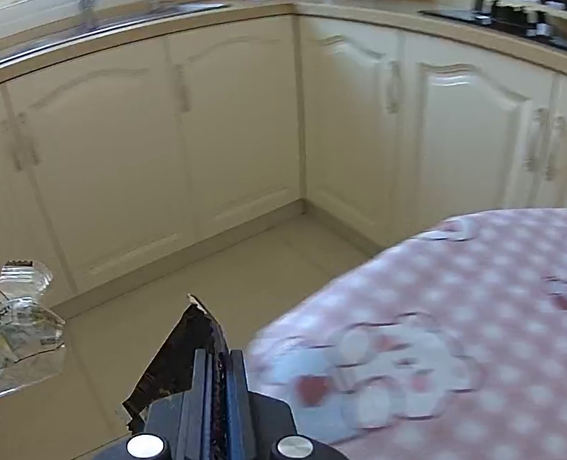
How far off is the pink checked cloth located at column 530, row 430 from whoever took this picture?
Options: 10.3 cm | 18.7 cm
18.7 cm
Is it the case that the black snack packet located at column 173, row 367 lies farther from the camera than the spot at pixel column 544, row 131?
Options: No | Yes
No
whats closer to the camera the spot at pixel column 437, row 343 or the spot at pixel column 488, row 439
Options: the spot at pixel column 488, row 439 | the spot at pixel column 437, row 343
the spot at pixel column 488, row 439
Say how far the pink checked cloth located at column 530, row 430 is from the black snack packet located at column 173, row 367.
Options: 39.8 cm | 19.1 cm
19.1 cm
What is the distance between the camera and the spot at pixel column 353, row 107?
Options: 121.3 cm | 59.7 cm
121.3 cm
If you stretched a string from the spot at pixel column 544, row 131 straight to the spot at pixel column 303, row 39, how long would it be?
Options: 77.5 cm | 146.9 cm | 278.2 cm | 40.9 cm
77.5 cm
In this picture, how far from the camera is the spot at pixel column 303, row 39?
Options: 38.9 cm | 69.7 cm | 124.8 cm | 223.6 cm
124.8 cm
